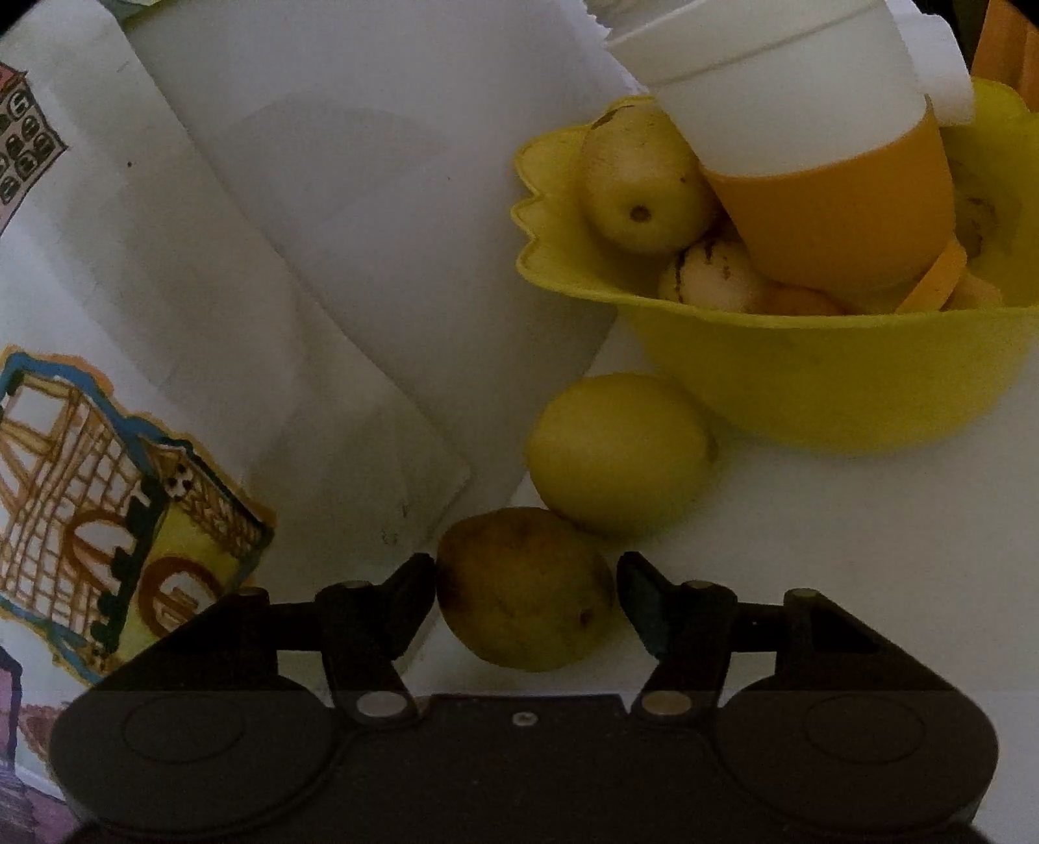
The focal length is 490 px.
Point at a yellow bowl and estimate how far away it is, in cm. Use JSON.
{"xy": [830, 370], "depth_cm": 8.8}
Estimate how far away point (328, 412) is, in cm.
13.8
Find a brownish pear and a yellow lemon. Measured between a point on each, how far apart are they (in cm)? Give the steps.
Brownish pear: at (525, 587), depth ≈ 12.4 cm
Yellow lemon: at (617, 450), depth ≈ 14.0 cm
Gap across the image ≈ 4.5 cm
Depth gap = 14.0 - 12.4 = 1.6 cm
Total distance = √(gap across the image² + depth gap²) = √(4.5² + 1.6²) = 4.8 cm
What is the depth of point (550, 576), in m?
0.125
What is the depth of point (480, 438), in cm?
18.5
